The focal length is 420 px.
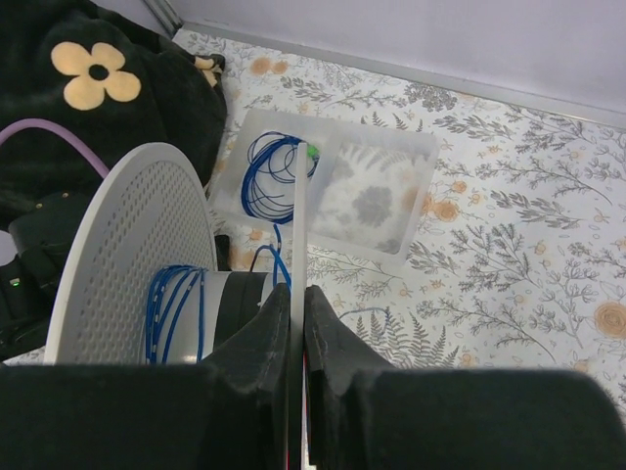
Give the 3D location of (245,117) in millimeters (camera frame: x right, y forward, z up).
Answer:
(-110, 687, 192)

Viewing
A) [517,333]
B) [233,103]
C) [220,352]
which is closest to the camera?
[220,352]

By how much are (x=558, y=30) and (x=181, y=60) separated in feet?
1.670

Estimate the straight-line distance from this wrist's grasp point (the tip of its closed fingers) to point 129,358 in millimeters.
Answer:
67

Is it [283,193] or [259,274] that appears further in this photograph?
[283,193]

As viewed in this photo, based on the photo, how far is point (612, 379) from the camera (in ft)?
1.491

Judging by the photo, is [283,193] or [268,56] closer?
[283,193]

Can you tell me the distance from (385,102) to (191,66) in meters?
0.307

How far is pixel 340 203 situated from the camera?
0.617 meters

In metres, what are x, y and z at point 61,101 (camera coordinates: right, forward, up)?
(-0.301, 0.494, 0.160)

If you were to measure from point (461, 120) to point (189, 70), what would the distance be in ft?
1.352

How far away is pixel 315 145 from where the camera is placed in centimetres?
63.9

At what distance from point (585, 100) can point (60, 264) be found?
25.42 inches

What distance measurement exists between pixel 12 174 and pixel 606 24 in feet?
2.320

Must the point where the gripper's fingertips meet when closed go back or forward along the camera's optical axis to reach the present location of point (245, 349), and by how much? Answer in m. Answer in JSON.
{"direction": "back", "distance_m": 0.064}

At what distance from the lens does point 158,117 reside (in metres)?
0.570

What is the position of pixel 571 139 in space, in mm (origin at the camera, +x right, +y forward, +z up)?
(335, 555, 124)

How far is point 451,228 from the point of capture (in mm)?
559

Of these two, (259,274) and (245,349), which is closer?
(245,349)

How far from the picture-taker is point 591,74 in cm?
53.2

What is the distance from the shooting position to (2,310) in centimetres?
34.3

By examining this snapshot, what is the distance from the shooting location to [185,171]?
197mm

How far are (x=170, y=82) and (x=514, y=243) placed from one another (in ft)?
1.686

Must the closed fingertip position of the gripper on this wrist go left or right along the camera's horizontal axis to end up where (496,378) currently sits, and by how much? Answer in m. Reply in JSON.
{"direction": "right", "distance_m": 0.019}

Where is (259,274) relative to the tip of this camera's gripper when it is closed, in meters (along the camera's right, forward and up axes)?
(-0.018, 0.035, 0.003)

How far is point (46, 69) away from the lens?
484mm

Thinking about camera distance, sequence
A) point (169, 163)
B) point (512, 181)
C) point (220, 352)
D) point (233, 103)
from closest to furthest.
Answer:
point (220, 352) < point (169, 163) < point (512, 181) < point (233, 103)
